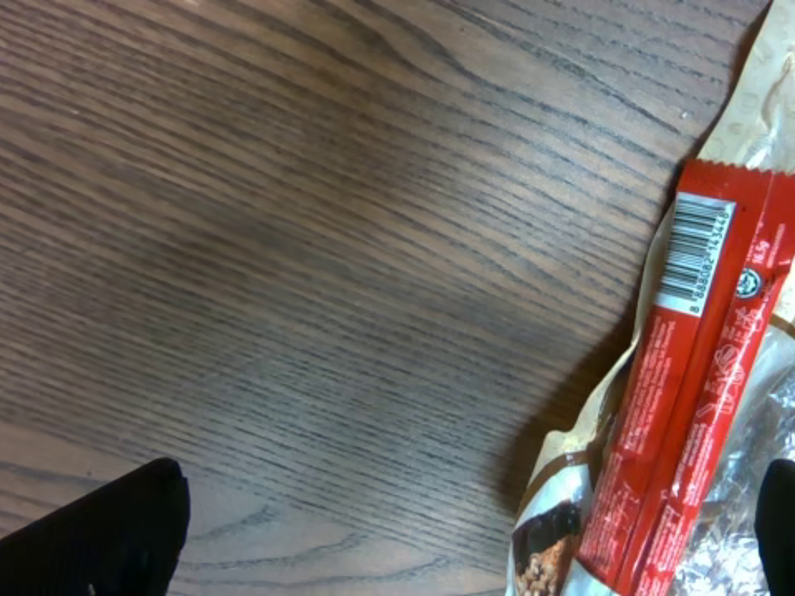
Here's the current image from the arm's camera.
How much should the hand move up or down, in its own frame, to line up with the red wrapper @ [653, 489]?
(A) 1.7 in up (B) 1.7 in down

B

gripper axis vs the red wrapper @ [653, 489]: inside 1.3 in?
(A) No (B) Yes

A

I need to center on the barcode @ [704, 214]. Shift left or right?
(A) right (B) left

A

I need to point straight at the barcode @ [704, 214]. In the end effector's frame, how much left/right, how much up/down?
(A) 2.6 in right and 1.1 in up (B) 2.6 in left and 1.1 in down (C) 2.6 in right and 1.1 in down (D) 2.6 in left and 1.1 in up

A

